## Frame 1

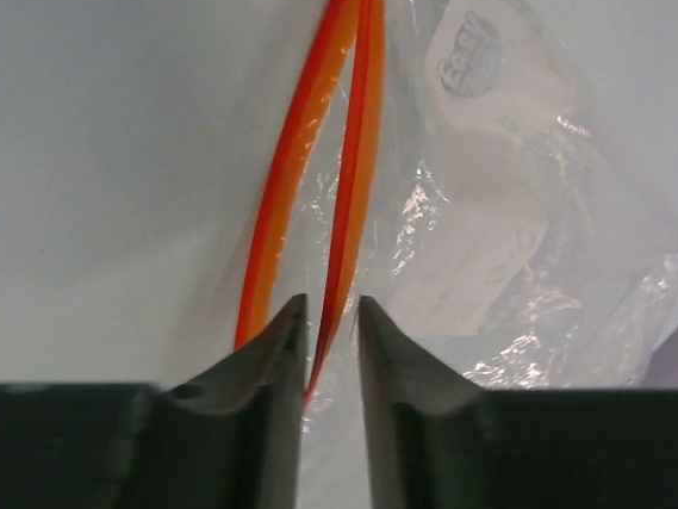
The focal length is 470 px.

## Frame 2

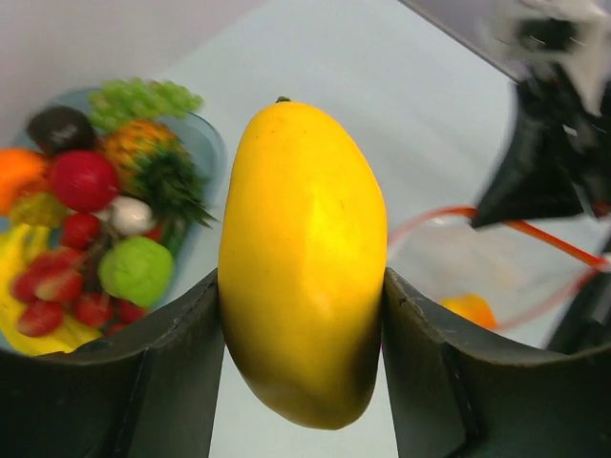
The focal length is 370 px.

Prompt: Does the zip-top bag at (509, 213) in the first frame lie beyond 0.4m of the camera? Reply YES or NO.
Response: NO

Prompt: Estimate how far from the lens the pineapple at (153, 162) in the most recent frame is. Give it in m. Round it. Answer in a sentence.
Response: The camera is 0.42m from the pineapple at (153, 162) in the most recent frame.

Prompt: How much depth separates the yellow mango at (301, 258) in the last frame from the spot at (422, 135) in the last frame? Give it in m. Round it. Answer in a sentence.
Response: The spot at (422, 135) in the last frame is farther by 0.49m.

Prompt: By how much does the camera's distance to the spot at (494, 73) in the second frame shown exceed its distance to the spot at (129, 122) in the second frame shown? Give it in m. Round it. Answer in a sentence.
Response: My estimate is 0.22m.

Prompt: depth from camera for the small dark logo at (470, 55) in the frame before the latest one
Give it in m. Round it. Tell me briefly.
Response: Around 0.21m.

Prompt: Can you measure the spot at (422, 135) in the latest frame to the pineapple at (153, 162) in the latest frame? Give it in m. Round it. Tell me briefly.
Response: Looks like 0.41m.

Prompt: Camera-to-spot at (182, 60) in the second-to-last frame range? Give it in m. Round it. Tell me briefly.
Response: Roughly 0.15m from the viewpoint.

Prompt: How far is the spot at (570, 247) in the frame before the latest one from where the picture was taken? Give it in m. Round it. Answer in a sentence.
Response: The camera is 0.33m from the spot at (570, 247) in the frame before the latest one.

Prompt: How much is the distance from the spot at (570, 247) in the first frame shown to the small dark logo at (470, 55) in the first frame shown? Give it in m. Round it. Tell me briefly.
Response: Roughly 0.18m in a straight line.

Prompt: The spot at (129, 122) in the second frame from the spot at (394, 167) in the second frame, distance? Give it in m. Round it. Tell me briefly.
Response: roughly 0.37m

